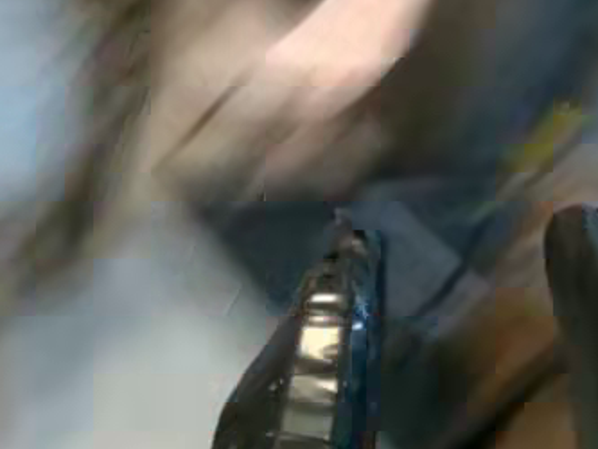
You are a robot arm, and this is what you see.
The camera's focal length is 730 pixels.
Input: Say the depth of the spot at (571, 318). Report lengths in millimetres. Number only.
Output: 83
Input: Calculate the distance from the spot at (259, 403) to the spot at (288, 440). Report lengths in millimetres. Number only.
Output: 6
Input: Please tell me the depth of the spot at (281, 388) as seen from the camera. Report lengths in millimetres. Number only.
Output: 73
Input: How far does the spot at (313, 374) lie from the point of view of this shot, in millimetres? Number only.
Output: 74
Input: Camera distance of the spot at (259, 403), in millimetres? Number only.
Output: 73
